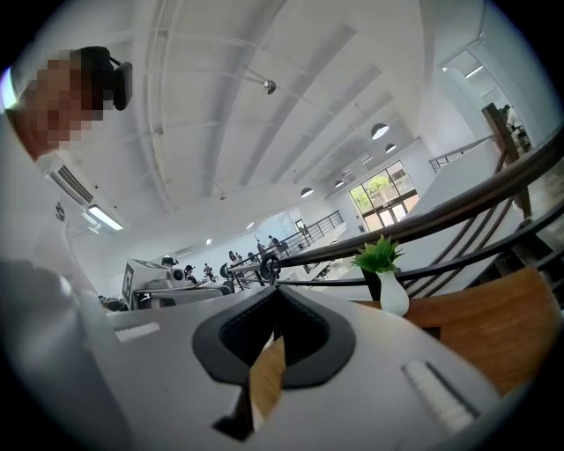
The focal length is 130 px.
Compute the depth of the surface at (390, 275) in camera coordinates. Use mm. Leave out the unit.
343
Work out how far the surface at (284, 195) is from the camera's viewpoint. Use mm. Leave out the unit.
5912
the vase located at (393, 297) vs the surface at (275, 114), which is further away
surface at (275, 114)
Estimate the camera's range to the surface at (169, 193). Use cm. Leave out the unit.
313.2
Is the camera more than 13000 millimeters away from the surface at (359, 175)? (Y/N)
N
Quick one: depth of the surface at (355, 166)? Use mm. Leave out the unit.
5517
